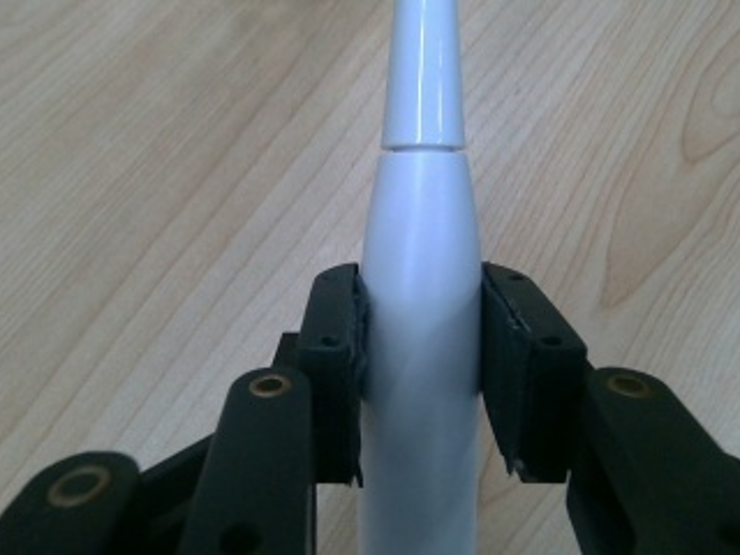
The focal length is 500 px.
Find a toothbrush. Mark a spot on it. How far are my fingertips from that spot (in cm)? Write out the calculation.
Where the fingertips would meet: at (408, 310), depth ≈ 11.4 cm
Toothbrush: at (422, 257), depth ≈ 9.1 cm
Ahead = object depth − fingertip depth = 9.1 − 11.4 = -2.3 cm
Right of the fingertips ≈ 0.1 cm
Down from the fingertips ≈ -1.1 cm
Total distance = √(ahead² + right² + down²) = √((-2.3)² + 0.1² + (-1.1)²) = 2.6 cm
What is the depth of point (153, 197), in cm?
17.1
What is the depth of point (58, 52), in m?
0.184
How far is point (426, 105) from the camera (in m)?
0.090
